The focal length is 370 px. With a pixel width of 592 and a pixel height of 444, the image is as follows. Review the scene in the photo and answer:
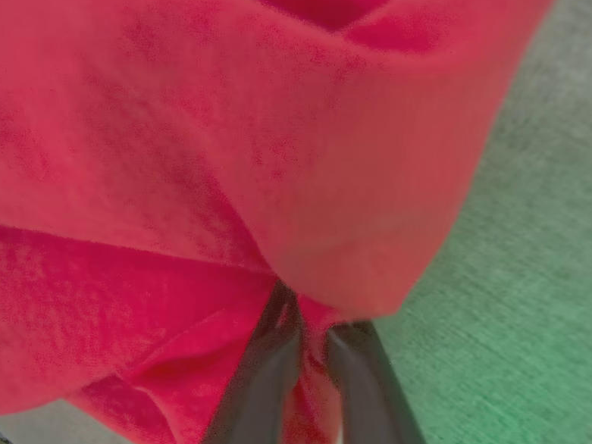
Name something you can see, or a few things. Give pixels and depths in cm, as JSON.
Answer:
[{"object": "green glow", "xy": [539, 401], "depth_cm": 8.2}]

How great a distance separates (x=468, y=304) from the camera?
0.081 meters

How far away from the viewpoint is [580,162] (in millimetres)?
69

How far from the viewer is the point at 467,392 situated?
0.087 m

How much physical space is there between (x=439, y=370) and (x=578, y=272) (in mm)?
37

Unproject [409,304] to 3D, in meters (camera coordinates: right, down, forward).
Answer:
(0.026, 0.019, 0.085)

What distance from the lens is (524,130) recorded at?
7.0cm

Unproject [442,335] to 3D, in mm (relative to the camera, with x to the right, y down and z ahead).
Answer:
(33, 26, 85)

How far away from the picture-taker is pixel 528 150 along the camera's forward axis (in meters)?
0.071

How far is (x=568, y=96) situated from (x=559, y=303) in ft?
0.136

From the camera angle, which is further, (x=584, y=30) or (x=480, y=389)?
(x=480, y=389)

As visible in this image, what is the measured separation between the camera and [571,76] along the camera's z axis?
0.066 metres

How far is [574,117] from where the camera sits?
0.222 feet

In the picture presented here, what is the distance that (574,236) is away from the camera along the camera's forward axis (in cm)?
7.2

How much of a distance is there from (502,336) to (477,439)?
1.12 inches

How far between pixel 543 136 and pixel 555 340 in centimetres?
4.3
